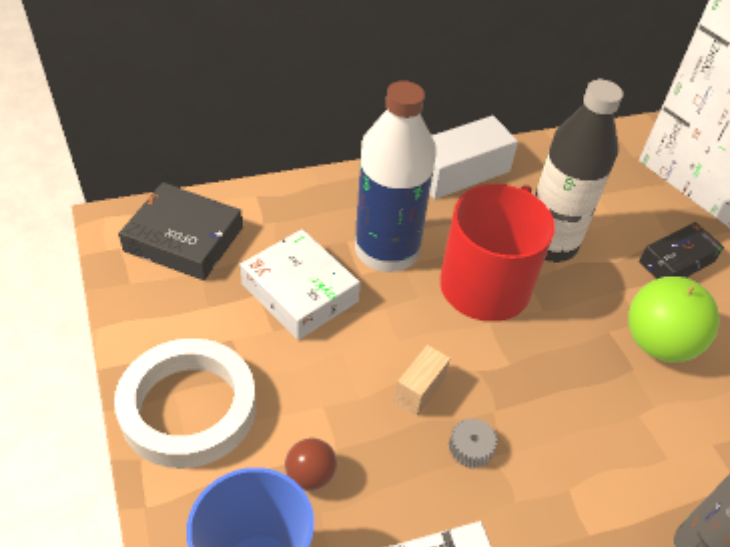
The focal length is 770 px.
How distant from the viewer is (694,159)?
2.666 ft

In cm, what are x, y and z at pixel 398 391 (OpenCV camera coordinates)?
(2.8, 9.8, 63.7)

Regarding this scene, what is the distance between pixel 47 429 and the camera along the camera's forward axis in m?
1.464

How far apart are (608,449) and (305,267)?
1.011ft

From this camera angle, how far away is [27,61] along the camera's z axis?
216.6cm

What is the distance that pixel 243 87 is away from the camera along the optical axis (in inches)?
41.13

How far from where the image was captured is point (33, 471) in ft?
4.623

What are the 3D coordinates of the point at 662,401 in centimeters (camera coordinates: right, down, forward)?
(26.5, 11.4, 66.6)

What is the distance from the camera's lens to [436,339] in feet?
2.285

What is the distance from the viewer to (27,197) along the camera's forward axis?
184.4 centimetres

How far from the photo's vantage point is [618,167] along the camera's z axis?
2.843 ft

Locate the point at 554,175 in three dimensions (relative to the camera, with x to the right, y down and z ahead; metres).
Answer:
(0.172, -0.089, 0.697)

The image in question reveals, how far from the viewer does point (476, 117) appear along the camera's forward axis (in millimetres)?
1213
